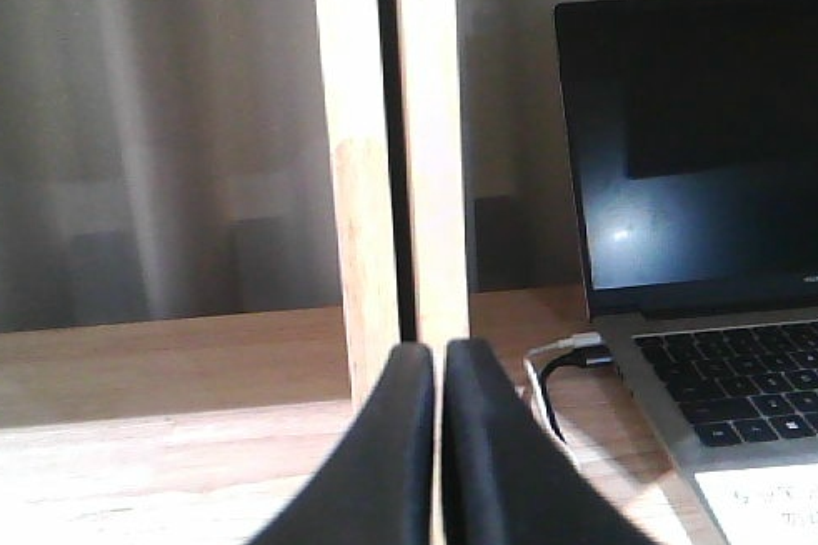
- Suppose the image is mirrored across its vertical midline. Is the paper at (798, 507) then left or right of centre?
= left
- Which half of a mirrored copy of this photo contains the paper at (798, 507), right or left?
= left
